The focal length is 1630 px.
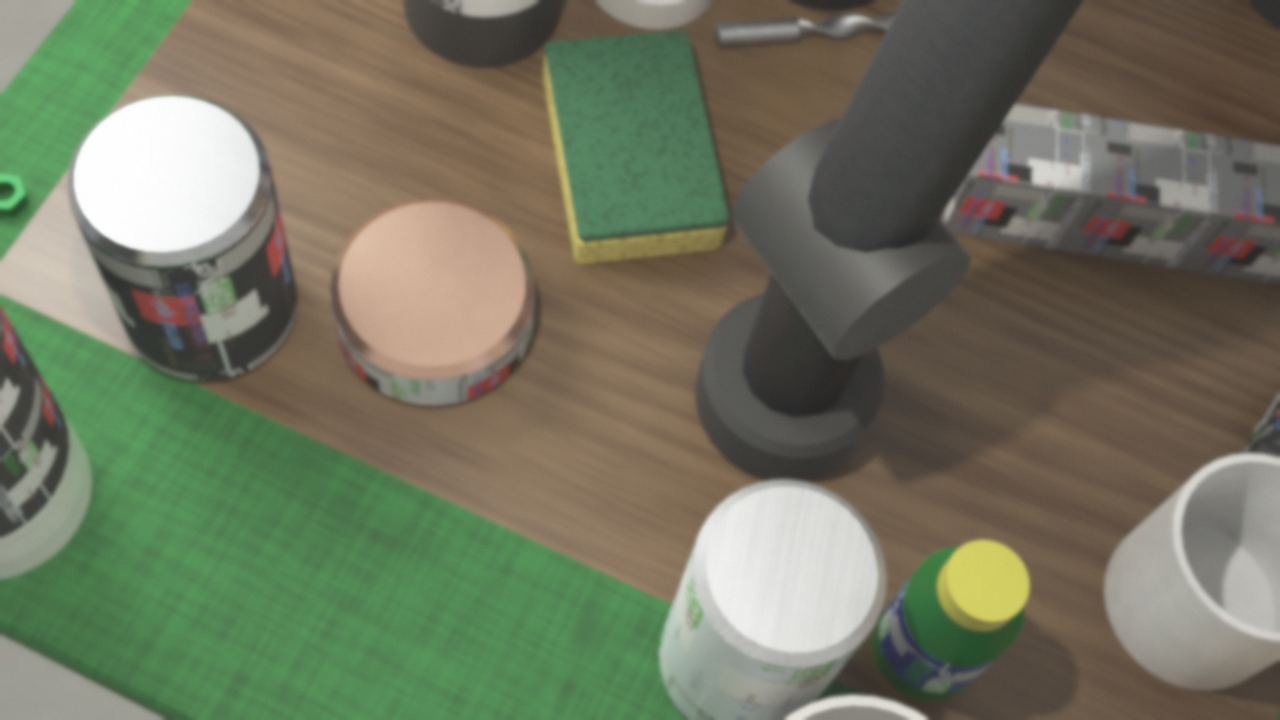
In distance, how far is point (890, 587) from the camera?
2.218ft

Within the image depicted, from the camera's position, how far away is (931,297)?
0.58 m

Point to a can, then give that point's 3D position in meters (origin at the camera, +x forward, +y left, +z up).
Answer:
(186, 235), at (0.593, 0.165, 0.045)

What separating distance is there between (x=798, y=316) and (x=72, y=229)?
33.0 centimetres

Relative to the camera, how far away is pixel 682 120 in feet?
2.40

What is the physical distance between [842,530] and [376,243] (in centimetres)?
24.6

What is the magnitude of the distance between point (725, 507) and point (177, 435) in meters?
0.25

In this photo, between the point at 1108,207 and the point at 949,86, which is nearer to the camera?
the point at 949,86

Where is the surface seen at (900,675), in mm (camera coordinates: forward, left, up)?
(643, -103, -125)

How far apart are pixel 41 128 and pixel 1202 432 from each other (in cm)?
53.6

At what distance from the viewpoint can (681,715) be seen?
646 millimetres

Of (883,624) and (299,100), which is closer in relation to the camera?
(883,624)

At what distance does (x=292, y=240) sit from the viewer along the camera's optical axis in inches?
28.33

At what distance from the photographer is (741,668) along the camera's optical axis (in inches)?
21.73

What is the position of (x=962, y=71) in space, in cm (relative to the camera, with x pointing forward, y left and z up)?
(46.7, -9.3, 8.3)

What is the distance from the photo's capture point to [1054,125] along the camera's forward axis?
2.367 ft

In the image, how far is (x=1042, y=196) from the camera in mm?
714
